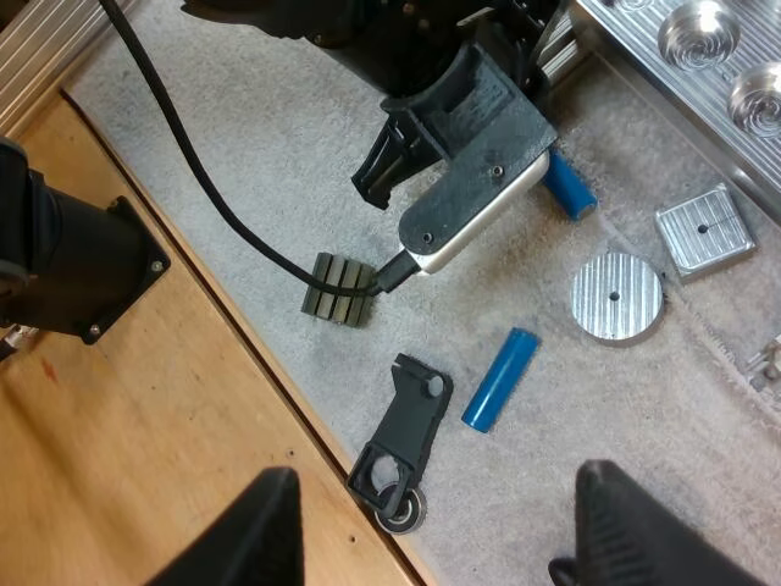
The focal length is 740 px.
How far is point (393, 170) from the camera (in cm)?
40.9
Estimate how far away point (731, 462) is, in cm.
40.2
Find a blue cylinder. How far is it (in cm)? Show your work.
Location: (510, 363)
Edge pixels: (473, 428), (529, 332)
Apparent size = sqrt((529 - 473)**2 + (428 - 332)**2) = 111 px
Actual size ~ 6.6 cm
Depth = focal length * actual size / apparent size = 740 * 6.6 / 111 = 44.0 cm
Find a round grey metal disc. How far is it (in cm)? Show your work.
Location: (616, 289)
Edge pixels: (617, 253), (617, 344)
Apparent size = 344 - 253 = 91 px
Actual size ~ 5.1 cm
Depth = focal length * actual size / apparent size = 740 * 5.1 / 91 = 41.5 cm
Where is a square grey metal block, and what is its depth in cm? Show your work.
Location: (703, 231)
Edge pixels: (690, 200), (721, 268)
Apparent size = sqrt((721 - 690)**2 + (268 - 200)**2) = 75 px
Actual size ~ 4.1 cm
Depth = focal length * actual size / apparent size = 740 * 4.1 / 75 = 40.5 cm
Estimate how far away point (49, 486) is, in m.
0.566
